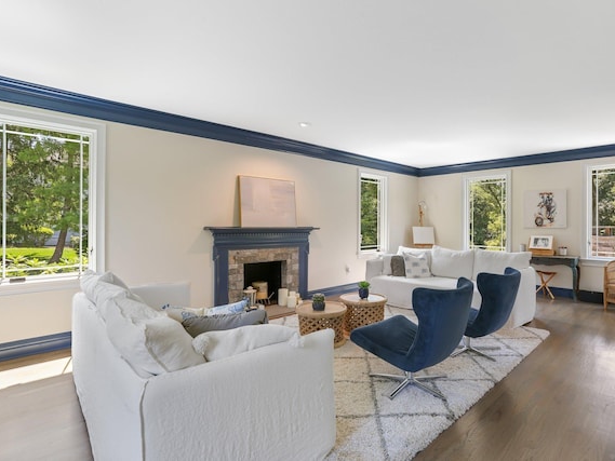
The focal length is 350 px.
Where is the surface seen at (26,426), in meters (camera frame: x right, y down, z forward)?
(-1.77, 1.24, 2.31)

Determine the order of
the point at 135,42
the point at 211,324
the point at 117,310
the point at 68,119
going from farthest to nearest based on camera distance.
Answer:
the point at 68,119
the point at 135,42
the point at 211,324
the point at 117,310

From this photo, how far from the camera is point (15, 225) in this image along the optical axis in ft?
11.4

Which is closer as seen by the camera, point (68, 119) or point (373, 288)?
point (68, 119)

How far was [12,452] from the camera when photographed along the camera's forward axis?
2.06 metres

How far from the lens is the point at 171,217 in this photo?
4.30 m

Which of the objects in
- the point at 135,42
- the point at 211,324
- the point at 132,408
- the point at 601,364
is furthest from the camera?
the point at 601,364

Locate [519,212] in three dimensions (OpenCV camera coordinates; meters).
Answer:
(3.94, -0.34, 6.43)

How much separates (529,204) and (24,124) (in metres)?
7.28

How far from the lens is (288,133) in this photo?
5.03 m

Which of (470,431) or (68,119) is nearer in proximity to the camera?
(470,431)

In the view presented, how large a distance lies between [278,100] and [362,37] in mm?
1470

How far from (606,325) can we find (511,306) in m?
2.14

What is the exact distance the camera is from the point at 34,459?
2.00 meters

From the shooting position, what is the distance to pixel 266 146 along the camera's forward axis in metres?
5.20

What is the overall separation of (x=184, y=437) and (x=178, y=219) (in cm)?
330

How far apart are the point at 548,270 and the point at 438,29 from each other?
5.41m

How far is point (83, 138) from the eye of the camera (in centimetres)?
383

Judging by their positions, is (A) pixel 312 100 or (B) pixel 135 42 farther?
(A) pixel 312 100

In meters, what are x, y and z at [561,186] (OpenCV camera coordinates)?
(4.34, -0.76, 5.89)

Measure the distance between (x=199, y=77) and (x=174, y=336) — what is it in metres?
2.50

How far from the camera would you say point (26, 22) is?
7.83 feet

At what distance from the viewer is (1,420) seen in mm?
2392
